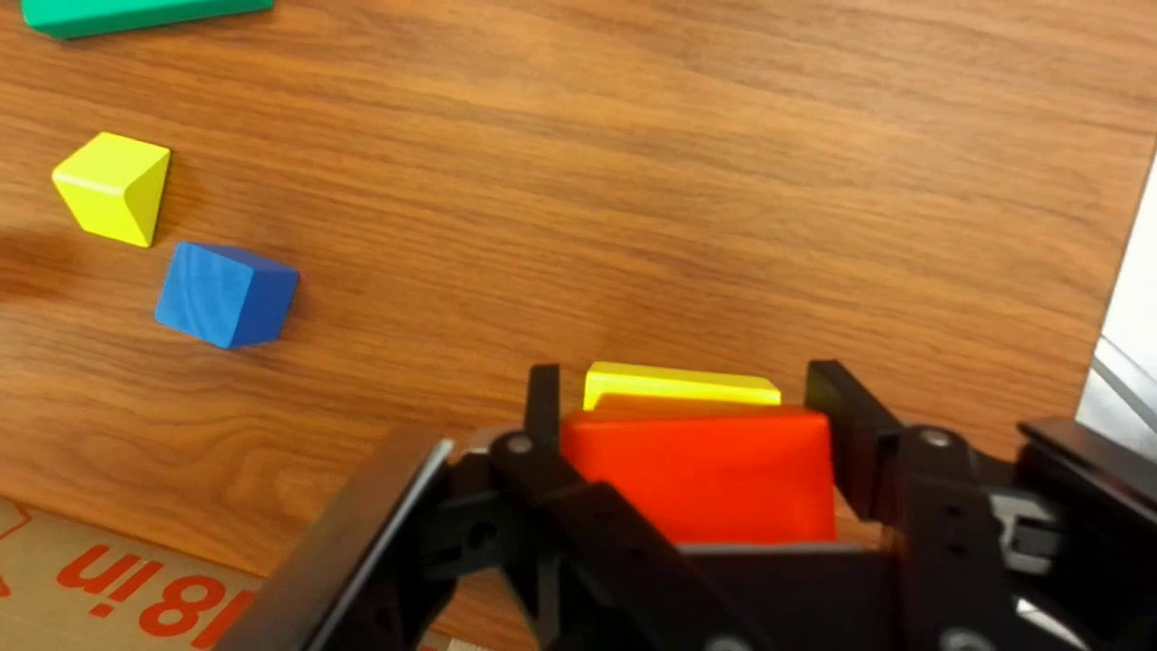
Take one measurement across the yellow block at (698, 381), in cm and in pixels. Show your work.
Actual span ≈ 6.2 cm
Endpoints: (584, 385), (768, 380)
Span in the image = √((768 - 584)² + (385 - 380)²) = 184 px
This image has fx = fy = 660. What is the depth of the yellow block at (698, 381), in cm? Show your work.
Depth = focal length × actual span / span in the image = 660 × 6.2 / 184 = 22.2 cm
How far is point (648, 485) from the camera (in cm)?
14.6
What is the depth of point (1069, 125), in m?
0.214
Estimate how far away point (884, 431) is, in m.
0.130
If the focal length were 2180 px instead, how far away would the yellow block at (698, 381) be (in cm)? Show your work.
Depth = focal length × actual span / span in the image = 2180 × 6.2 / 184 = 73.5 cm
